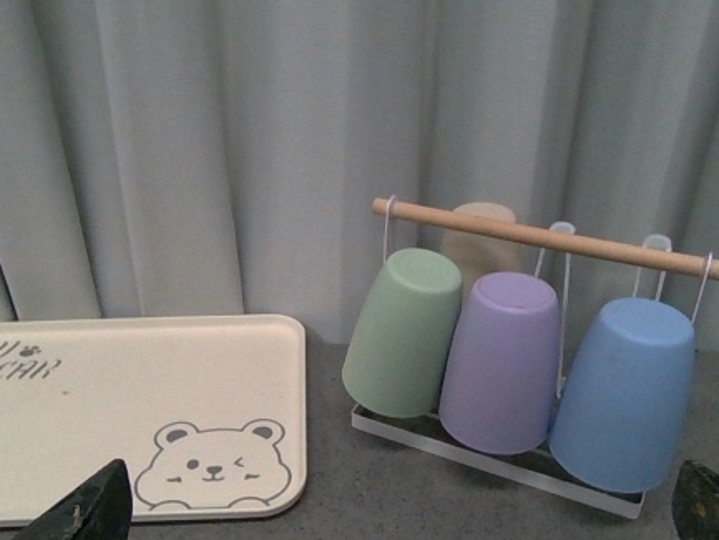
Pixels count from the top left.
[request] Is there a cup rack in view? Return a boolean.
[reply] True
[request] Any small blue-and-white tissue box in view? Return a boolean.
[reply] False
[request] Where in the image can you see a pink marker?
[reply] There isn't a pink marker in this view.
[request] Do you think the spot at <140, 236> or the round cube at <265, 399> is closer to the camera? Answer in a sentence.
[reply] I can't find the round cube in this picture.
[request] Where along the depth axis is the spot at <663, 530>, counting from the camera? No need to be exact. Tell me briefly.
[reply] 45 cm from the camera.
